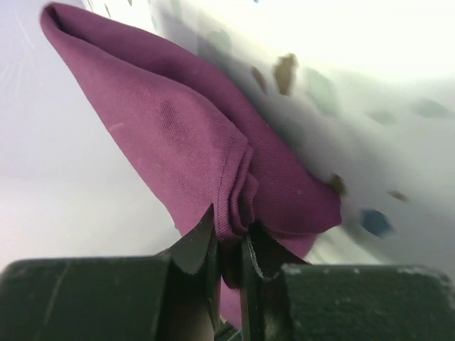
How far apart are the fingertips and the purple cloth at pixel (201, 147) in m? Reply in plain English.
0.042 m, roughly.

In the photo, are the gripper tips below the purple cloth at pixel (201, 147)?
Yes.

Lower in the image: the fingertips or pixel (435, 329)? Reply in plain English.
In the image, pixel (435, 329) appears lower than the fingertips.

